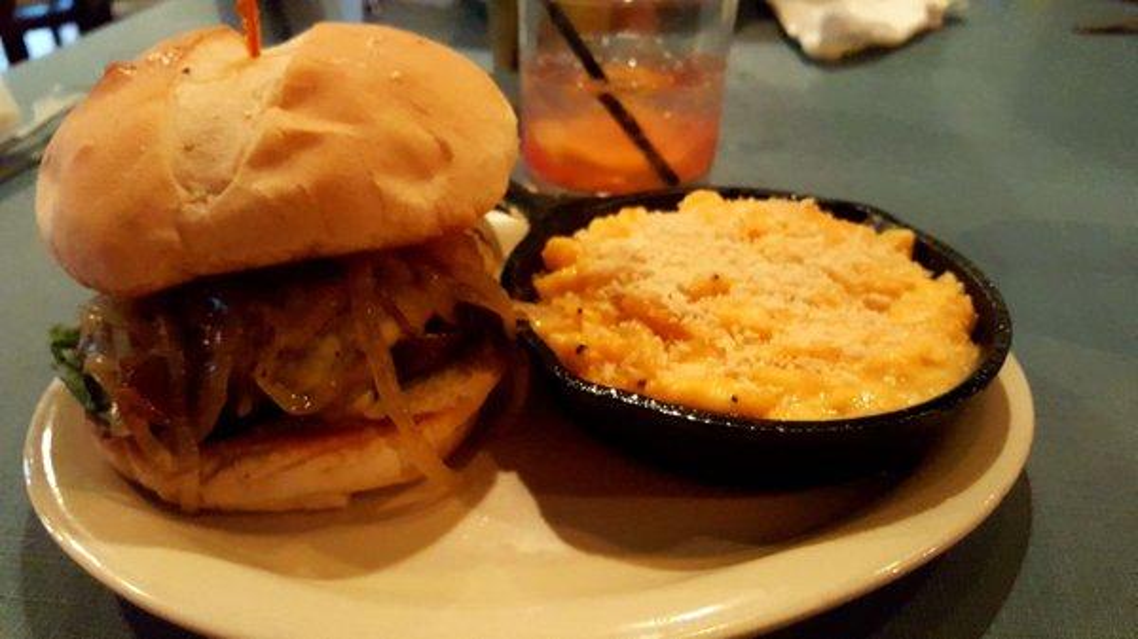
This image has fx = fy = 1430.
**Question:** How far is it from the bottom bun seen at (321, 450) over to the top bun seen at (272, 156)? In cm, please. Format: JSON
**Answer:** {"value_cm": 7.3}

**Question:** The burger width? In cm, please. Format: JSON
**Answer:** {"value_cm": 12.2}

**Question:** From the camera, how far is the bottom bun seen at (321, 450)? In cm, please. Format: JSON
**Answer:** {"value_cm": 35.4}

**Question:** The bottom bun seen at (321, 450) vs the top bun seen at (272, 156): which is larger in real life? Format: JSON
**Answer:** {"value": "top bun"}

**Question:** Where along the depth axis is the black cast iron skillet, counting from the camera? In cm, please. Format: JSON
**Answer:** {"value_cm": 34.3}

